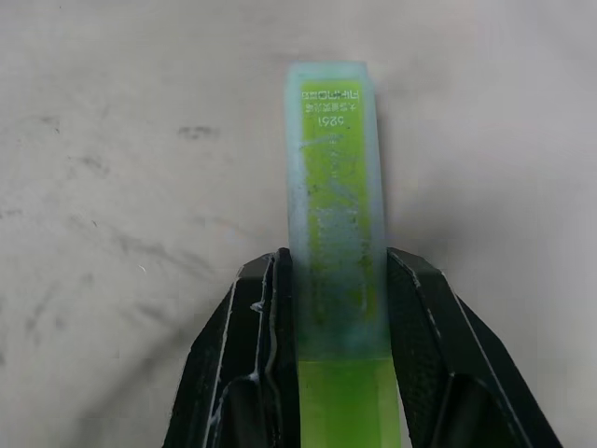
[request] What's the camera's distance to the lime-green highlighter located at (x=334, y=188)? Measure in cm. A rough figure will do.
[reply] The depth is 9 centimetres.
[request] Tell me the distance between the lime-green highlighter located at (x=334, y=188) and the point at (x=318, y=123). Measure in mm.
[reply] About 18 millimetres, straight-line.
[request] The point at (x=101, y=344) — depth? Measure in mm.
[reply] Approximately 102 millimetres.
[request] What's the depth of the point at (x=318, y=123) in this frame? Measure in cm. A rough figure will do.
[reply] About 10 centimetres from the camera.
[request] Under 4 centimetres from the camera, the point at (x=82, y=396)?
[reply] no
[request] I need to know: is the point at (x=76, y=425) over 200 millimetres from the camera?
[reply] no
